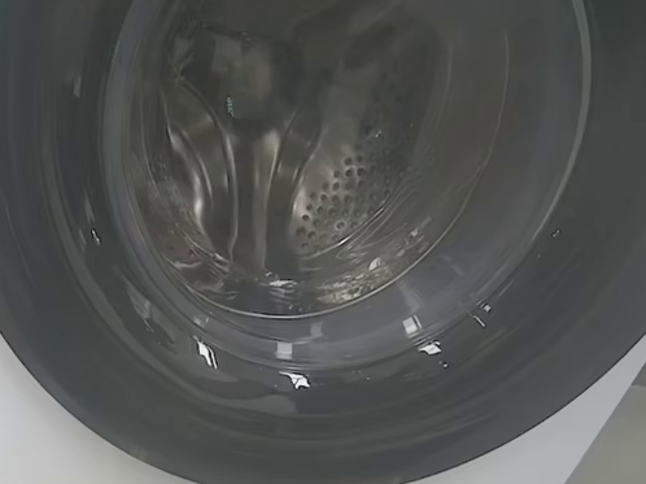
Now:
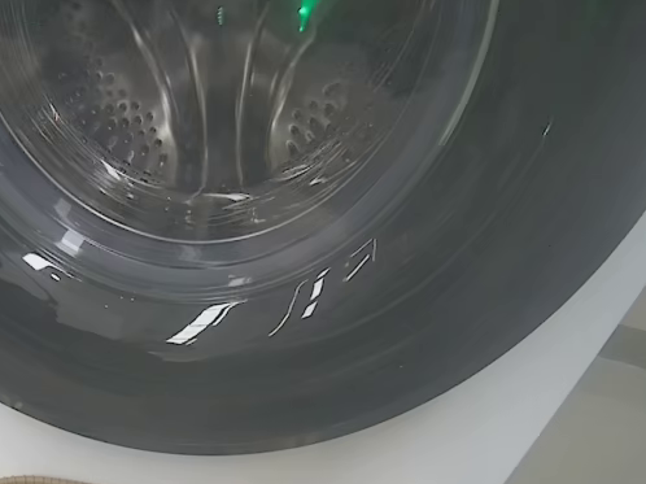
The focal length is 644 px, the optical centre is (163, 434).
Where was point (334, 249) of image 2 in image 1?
[440, 319]
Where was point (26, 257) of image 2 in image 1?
[194, 345]
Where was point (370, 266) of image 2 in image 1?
[475, 331]
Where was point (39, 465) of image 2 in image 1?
out of view
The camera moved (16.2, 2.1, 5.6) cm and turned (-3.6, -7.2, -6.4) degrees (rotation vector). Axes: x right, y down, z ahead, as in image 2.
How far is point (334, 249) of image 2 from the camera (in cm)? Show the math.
In image 1: (440, 319)
Lens distortion: small
With the camera's turn undone = (440, 319) rotated by (3.6, 7.2, 6.4) degrees = (561, 307)
Disparity in x = 561 - 334 = 227 px
Pixels from centre = 561 - 163 = 398 px
Depth = (focal length * move right - pixels from centre * move ahead) / disparity = (644 * 16.2 - 398 * 5.6) / 227 = (10432.8 - 2228.8) / 227 = 8204 / 227 = 36.1 cm
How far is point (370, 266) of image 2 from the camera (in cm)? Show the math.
In image 1: (475, 331)
Lens distortion: small
With the camera's turn undone = (475, 331) rotated by (3.6, 7.2, 6.4) degrees = (599, 323)
Disparity in x = 599 - 370 = 229 px
Pixels from centre = 599 - 163 = 436 px
Depth = (focal length * move right - pixels from centre * move ahead) / disparity = (644 * 16.2 - 436 * 5.6) / 229 = (10432.8 - 2441.6) / 229 = 7991.2 / 229 = 34.9 cm
